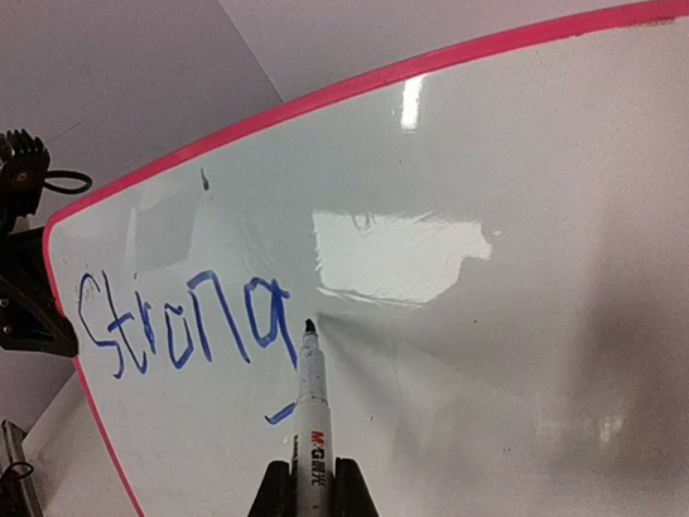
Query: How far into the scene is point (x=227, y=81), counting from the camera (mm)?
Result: 702 mm
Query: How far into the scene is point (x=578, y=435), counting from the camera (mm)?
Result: 114 mm
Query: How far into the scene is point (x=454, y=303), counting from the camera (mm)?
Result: 124 mm
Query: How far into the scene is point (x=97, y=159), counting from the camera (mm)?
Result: 569 mm
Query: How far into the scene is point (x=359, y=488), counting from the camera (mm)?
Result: 79 mm
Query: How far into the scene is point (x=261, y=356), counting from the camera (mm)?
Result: 157 mm
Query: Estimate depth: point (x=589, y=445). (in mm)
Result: 113 mm
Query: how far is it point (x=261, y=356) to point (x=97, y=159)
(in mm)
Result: 564 mm
